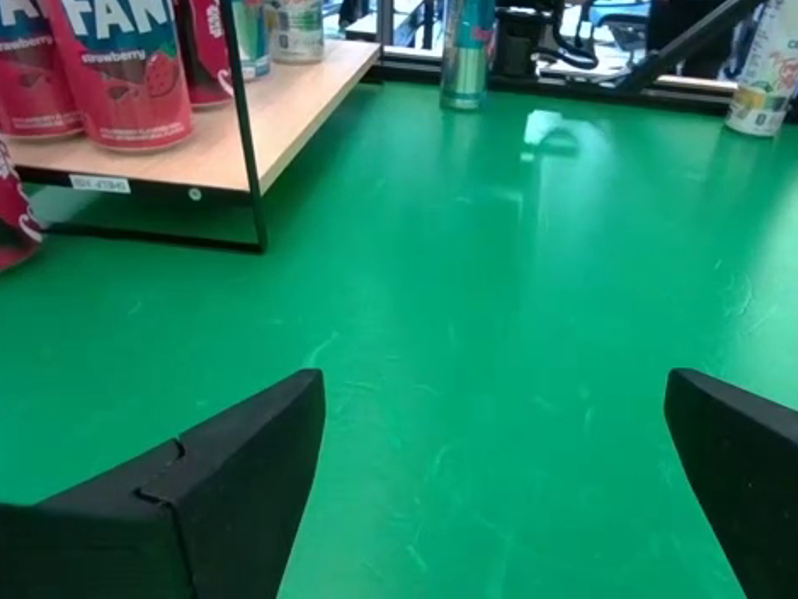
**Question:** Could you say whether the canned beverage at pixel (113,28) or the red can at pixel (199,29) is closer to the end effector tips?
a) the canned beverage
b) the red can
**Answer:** a

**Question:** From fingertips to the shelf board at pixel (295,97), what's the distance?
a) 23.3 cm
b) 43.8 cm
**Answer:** b

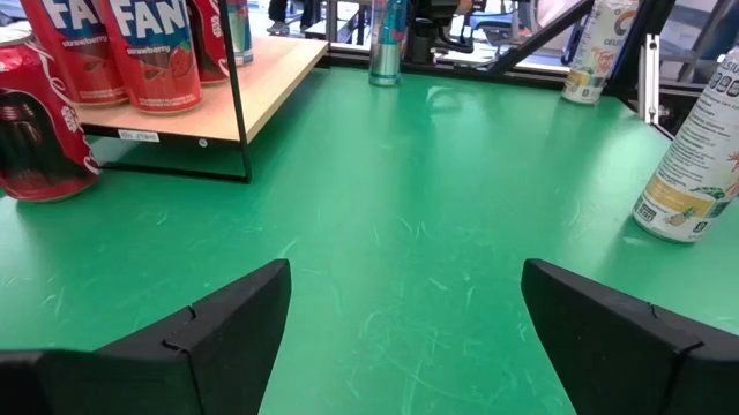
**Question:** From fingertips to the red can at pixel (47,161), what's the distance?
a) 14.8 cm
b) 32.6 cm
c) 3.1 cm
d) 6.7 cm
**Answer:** b

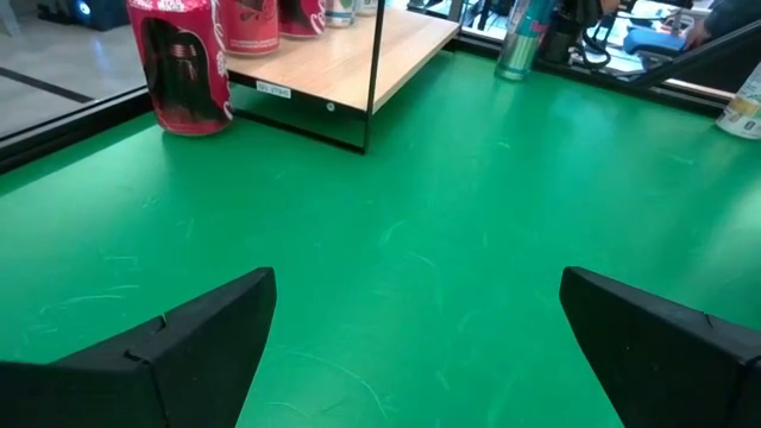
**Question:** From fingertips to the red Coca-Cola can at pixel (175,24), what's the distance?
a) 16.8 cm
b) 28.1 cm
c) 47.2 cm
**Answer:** b

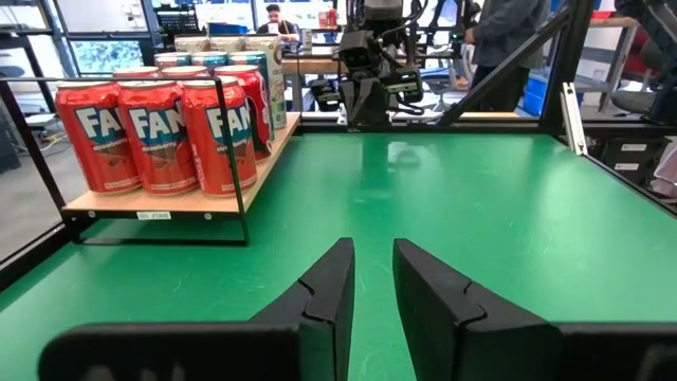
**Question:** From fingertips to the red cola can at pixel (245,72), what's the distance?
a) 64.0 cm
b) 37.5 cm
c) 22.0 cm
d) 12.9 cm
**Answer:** b

